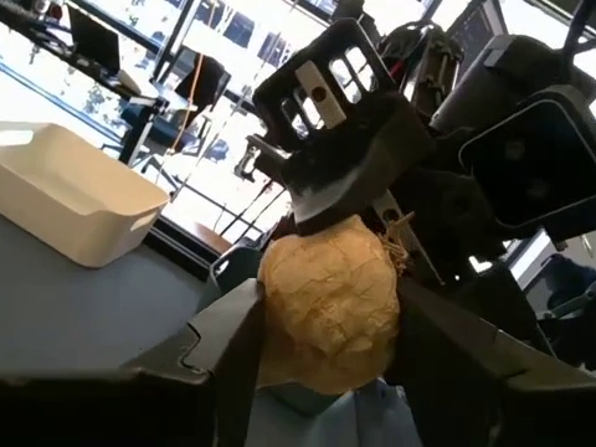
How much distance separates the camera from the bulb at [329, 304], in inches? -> 3.5 in
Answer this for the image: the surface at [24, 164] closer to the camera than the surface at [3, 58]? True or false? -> True
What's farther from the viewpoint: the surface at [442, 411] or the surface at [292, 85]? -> The surface at [292, 85]
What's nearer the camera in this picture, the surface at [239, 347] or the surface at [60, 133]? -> The surface at [239, 347]
